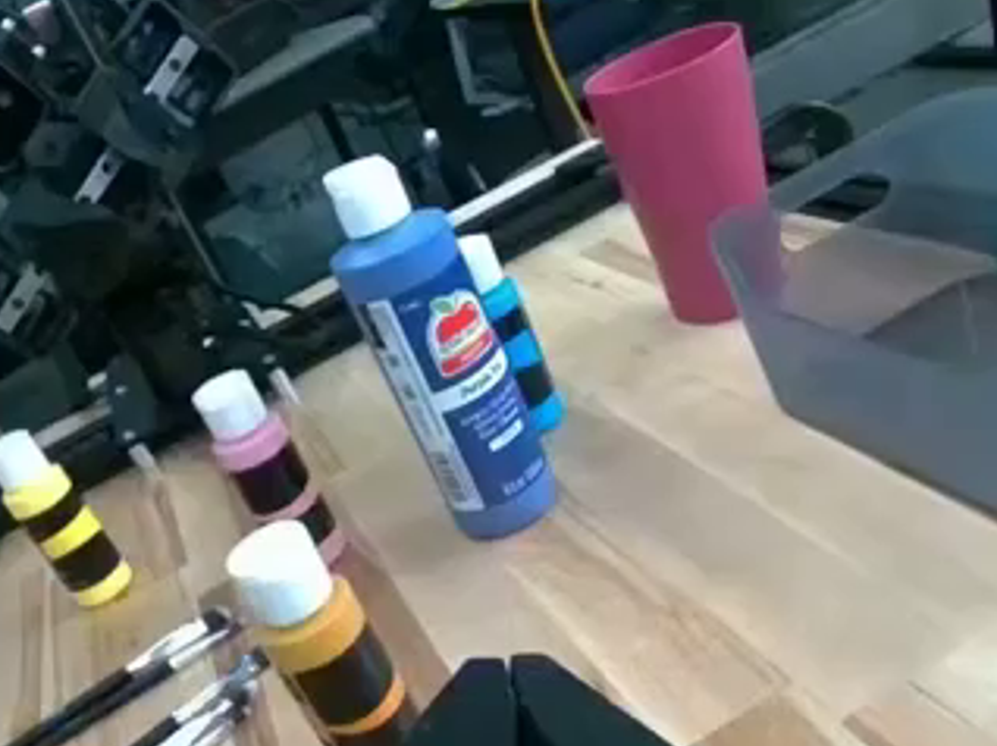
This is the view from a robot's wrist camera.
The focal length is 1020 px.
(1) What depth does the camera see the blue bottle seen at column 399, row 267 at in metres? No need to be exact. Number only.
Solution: 0.38
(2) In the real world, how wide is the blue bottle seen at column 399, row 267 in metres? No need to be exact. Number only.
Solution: 0.05
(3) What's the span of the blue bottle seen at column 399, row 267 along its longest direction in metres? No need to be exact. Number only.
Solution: 0.17
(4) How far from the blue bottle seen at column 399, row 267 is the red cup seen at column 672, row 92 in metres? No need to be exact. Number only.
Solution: 0.17
